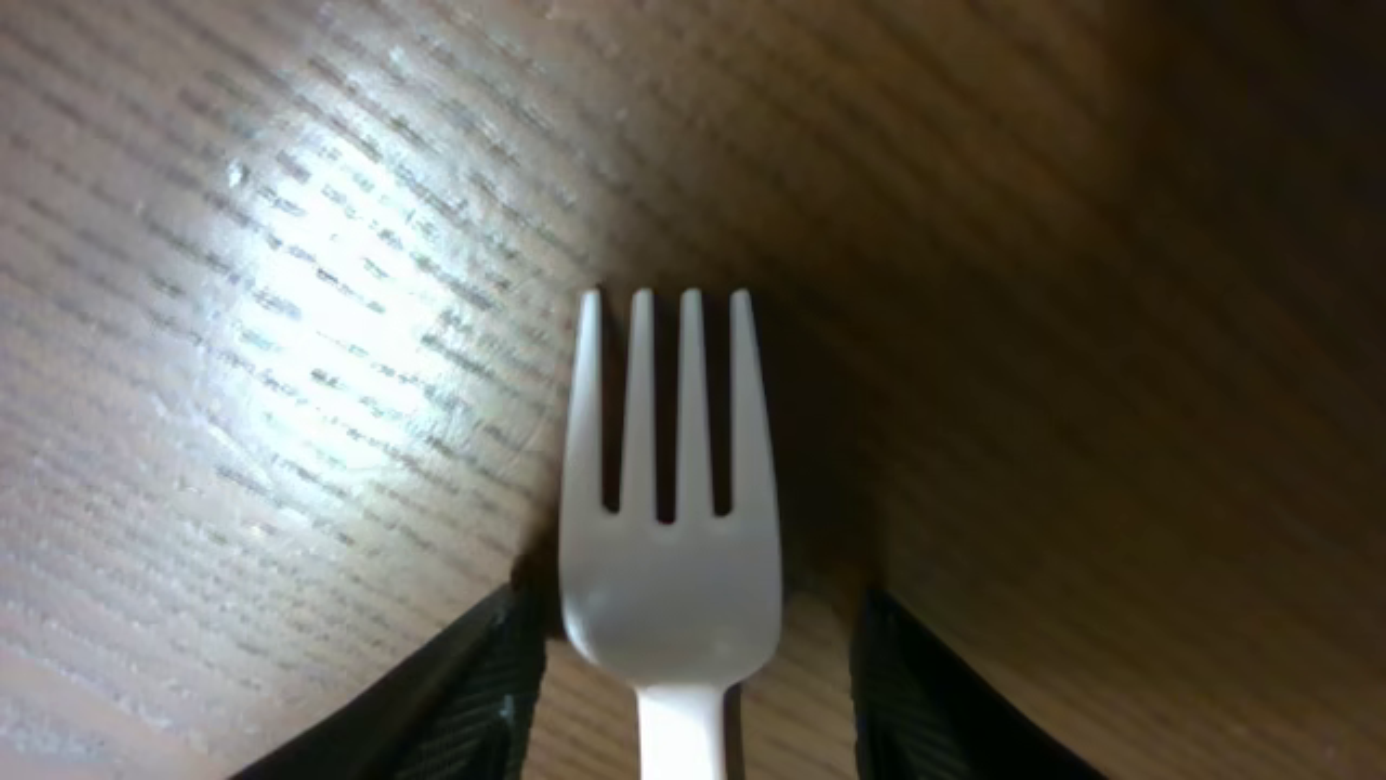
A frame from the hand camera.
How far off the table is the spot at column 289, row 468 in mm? Around 0 millimeters
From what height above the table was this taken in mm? Around 71 millimeters
